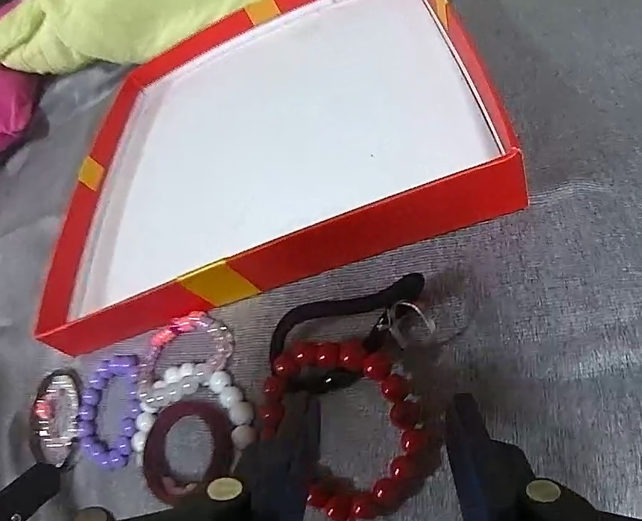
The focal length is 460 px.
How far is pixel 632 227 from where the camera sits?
5.55 inches

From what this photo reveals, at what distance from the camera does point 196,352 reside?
20.3 centimetres

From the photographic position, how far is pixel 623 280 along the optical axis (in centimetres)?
13.3

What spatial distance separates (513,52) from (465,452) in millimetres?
223

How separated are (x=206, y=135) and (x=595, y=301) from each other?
0.254 m

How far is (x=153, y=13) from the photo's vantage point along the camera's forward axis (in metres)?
0.421

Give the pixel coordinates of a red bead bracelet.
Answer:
(408,475)

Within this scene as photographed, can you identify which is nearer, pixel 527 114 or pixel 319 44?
pixel 527 114

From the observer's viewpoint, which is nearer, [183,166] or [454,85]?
[454,85]

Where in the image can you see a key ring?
(356, 311)

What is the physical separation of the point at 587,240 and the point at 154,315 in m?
0.192

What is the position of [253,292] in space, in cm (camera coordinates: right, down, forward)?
(-3.0, 1.4, 19.9)

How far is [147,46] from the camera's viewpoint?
45.7 cm

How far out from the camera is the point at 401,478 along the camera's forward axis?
0.430 feet

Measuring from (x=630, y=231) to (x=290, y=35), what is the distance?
0.286m

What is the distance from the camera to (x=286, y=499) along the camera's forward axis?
0.268 ft

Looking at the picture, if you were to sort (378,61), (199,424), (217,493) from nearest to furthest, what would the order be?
(217,493) → (199,424) → (378,61)

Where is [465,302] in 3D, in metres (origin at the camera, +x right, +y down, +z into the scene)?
(0.051, 0.015, 0.157)

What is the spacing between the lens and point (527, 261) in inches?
6.06
